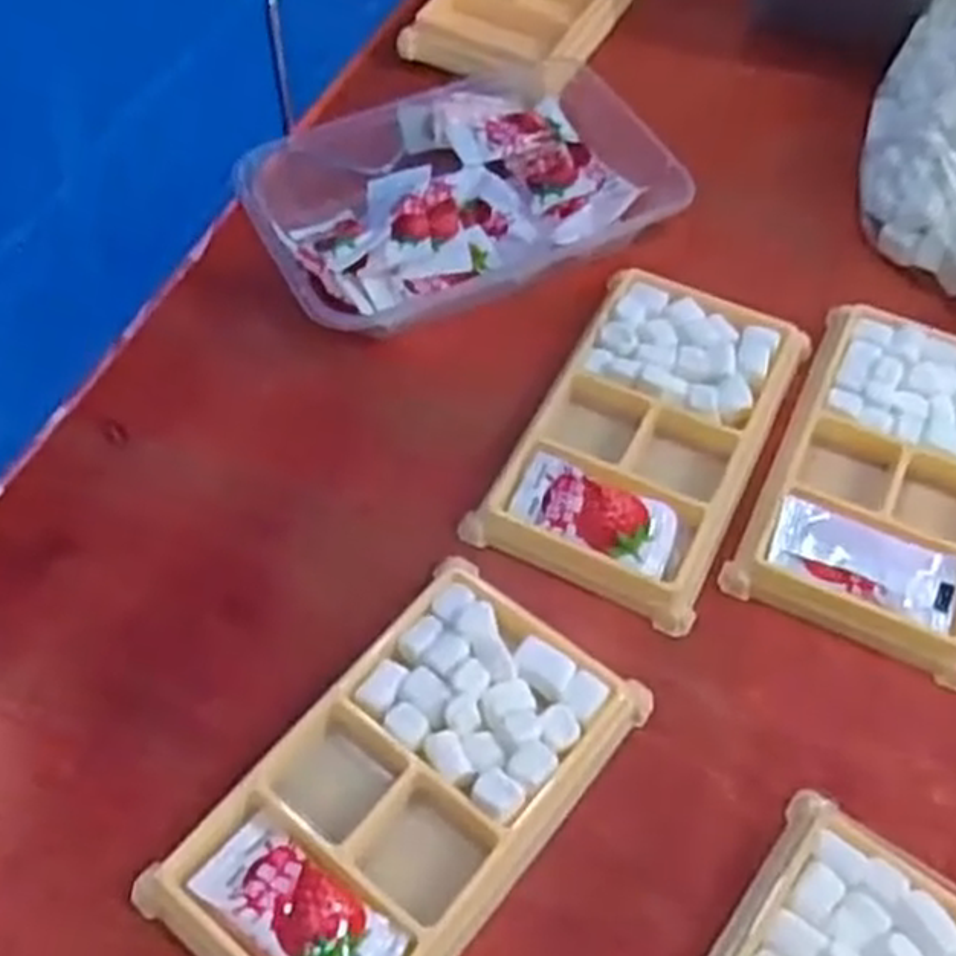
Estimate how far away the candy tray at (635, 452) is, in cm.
38.6
